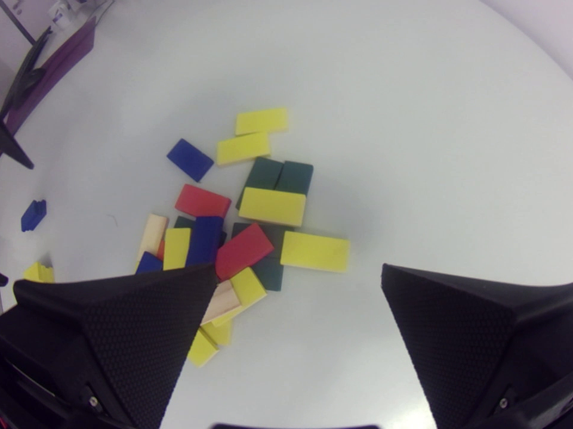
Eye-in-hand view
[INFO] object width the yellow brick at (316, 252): 21 mm
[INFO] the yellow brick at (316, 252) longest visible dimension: 41 mm
